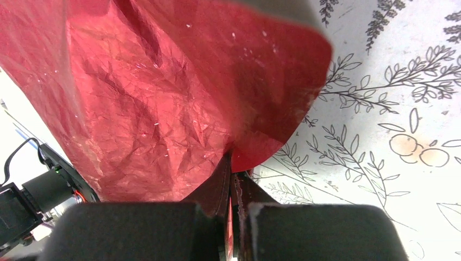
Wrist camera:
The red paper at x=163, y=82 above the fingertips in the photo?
Yes.
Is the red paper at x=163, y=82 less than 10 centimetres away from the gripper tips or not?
Yes.
